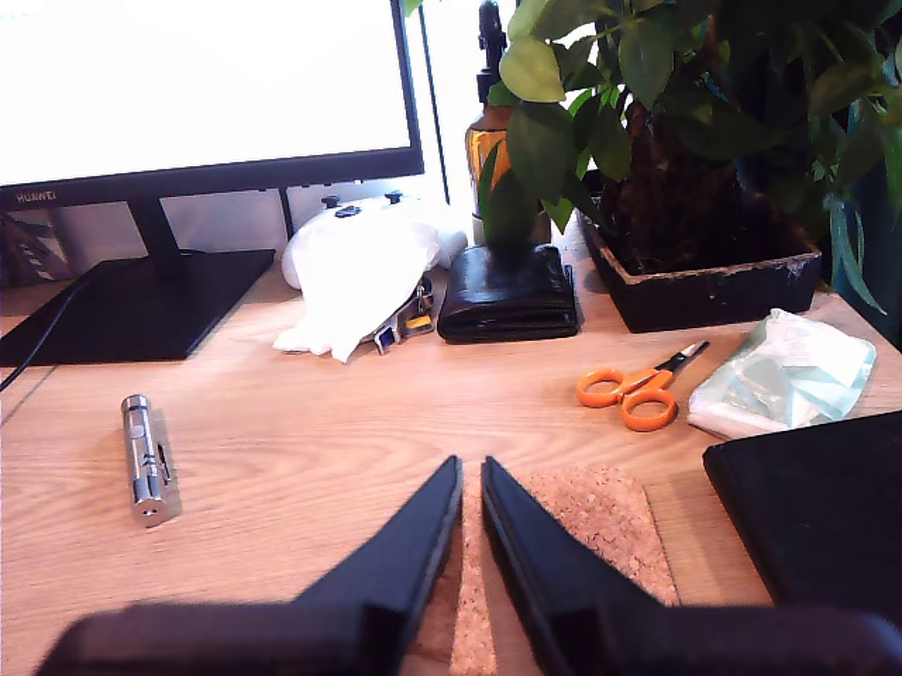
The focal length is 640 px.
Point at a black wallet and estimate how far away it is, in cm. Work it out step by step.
Location: (508, 299)
Opposite edges: (444, 297), (573, 290)
Size in the image = sqrt((573 - 444)**2 + (297 - 290)**2) = 129 px
Physical size ~ 8.9 cm
Distance from the camera = focal length * physical size / size in the image = 640 * 8.9 / 129 = 44.2 cm
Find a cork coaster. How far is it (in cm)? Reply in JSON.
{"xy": [599, 526], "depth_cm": 27.6}
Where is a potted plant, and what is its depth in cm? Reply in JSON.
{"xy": [698, 269], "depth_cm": 38.6}
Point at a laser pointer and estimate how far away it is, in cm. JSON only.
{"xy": [145, 457], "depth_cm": 34.4}
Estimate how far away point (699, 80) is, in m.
0.365
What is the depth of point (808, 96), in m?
0.354
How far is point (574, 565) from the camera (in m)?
0.087
